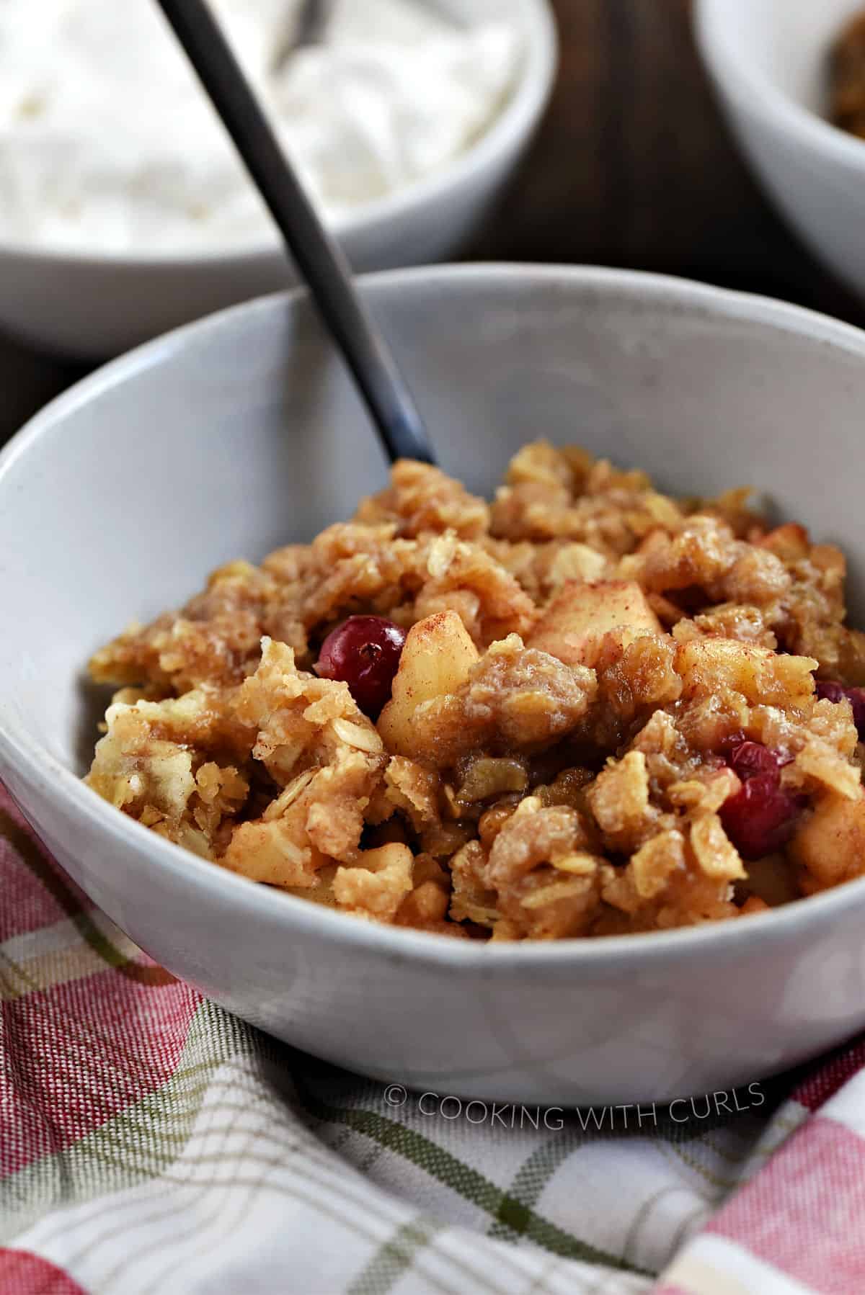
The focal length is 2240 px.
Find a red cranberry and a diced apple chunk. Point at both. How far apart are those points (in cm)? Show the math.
Red cranberry: at (363, 658), depth: about 29.8 cm
Diced apple chunk: at (426, 673), depth: about 29.0 cm
Gap across the image: about 0.9 cm
Depth gap = 29.8 - 29.0 = 0.8 cm
Straight-line distance = sqrt(gap across the image^2 + depth gap^2) = sqrt(0.9^2 + 0.8^2) = 1.2 cm
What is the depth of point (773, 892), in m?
0.274
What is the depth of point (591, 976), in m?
0.245
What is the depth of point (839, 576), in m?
0.321
